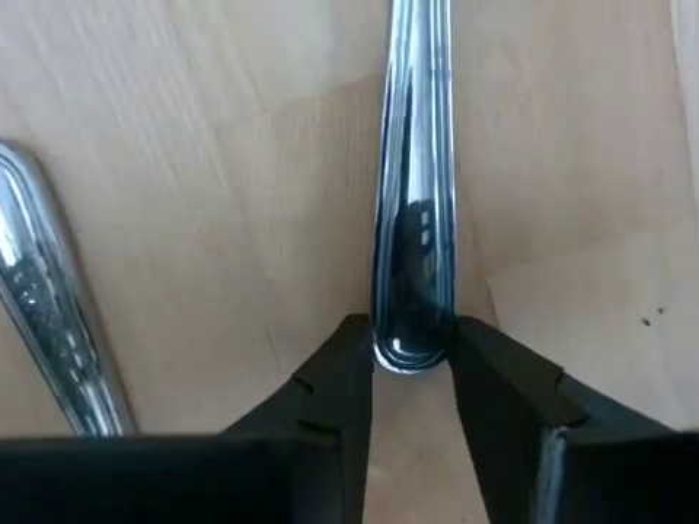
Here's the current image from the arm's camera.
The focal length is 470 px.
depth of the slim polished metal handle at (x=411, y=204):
8.7 cm
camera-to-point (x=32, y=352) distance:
9.8 cm
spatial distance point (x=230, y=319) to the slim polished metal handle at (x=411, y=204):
4.3 cm
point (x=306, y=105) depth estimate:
8.3 cm
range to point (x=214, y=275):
9.4 cm
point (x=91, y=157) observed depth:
8.8 cm
